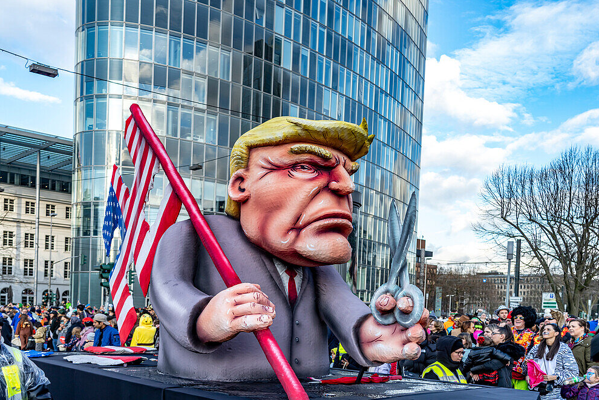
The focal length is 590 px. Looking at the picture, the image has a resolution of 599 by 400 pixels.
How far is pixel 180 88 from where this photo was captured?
2419 cm

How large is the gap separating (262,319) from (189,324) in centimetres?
42

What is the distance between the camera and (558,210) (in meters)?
22.2

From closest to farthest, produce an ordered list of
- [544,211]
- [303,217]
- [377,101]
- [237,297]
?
[237,297]
[303,217]
[544,211]
[377,101]

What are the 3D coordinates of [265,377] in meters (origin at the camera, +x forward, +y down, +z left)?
(3.14, 0.95, 0.18)

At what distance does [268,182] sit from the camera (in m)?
3.28

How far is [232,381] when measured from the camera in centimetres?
307

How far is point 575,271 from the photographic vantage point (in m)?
22.7

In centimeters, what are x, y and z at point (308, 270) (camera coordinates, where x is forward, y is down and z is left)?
(358, 43, -5)

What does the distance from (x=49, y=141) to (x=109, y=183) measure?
15.5 meters

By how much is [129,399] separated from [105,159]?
2294 cm

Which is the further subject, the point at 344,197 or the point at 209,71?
the point at 209,71

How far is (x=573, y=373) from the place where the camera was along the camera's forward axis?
20.0 feet

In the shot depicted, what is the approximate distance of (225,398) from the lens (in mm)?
2509

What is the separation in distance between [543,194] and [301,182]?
2163 cm

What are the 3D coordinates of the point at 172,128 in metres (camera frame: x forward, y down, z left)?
(24.24, -2.94, 5.20)

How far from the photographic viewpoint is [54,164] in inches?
1772

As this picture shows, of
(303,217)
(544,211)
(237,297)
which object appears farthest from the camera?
(544,211)

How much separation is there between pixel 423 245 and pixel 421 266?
30.6ft

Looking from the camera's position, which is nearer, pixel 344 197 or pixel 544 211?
pixel 344 197

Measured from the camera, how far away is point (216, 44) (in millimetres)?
24954

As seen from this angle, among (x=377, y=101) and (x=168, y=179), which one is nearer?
(x=168, y=179)

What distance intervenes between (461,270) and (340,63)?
40.2 m
